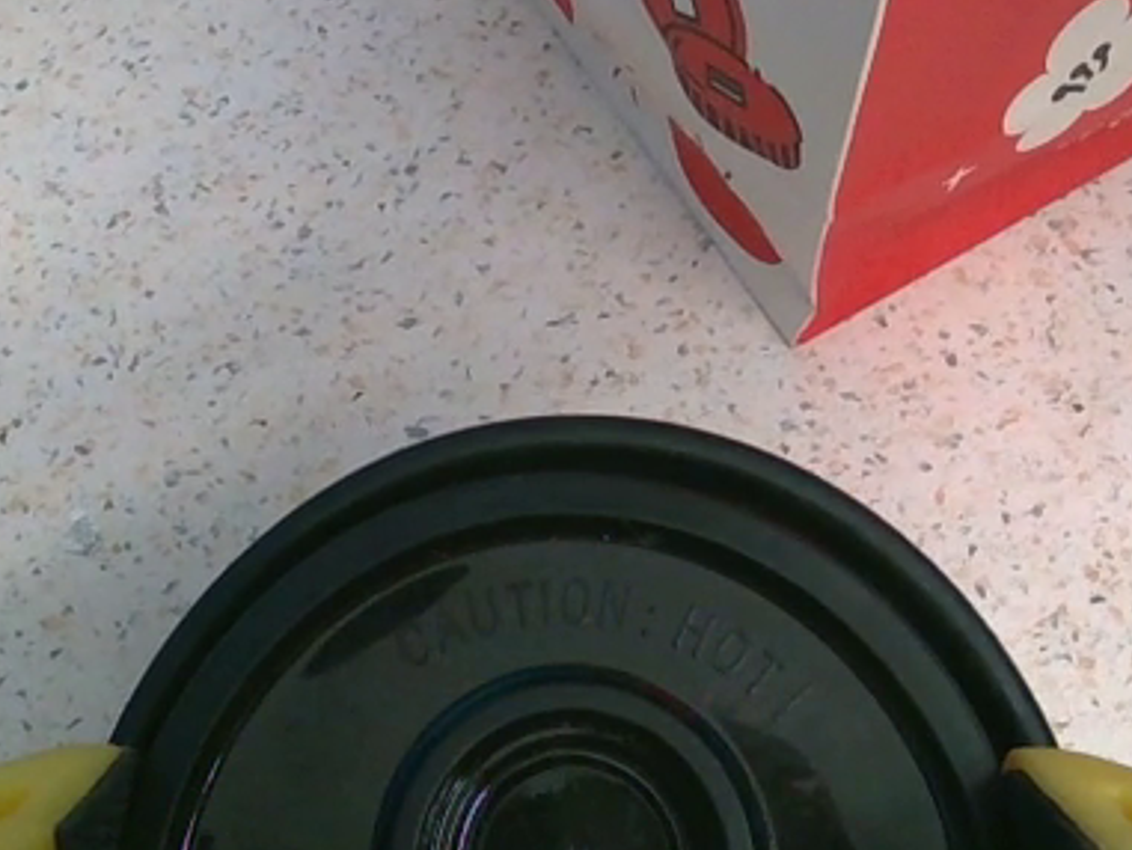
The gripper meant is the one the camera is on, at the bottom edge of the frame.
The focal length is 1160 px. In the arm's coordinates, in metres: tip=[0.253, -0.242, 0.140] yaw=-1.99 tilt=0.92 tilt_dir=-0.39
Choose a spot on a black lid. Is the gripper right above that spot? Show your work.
Black lid: pixel (568, 762)
Going straight down, the gripper lands at: (562, 815)
Error right in the image ~ 0.001 m
Error up in the image ~ 0.004 m
Image right, in the arm's axes = (cos(yaw), sin(yaw)) = (cos(-1.99), sin(-1.99)) = (-0.407, -0.913)
Image up, in the arm's axes = (-sin(yaw), cos(yaw)) = (0.913, -0.407)
Move = error right * image right + error up * image up = 0.001 * (-0.407, -0.913) + 0.004 * (0.913, -0.407) = (0.003, -0.003) m
Goal = tip + move = (0.253, -0.242) + (0.003, -0.003) = (0.256, -0.245) m
Length of the move = sqrt(0.003**2 + (-0.003)**2) = 0.004 m
Lined up (within 0.02 m)? 0.004 < 0.02, so yes
